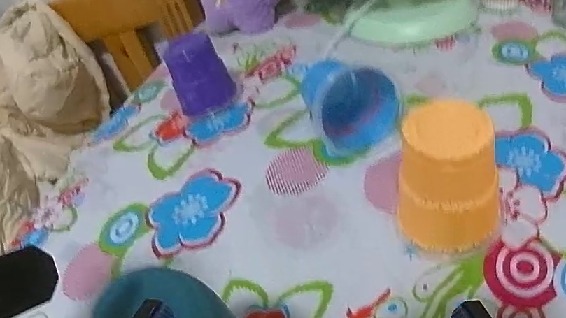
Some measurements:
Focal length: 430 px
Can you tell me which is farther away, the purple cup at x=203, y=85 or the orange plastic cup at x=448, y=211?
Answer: The purple cup is further away.
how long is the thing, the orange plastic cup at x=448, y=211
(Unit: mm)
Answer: I'd guess 91 mm.
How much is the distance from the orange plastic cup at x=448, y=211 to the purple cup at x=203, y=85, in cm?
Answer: Around 29.6 cm, point to point.
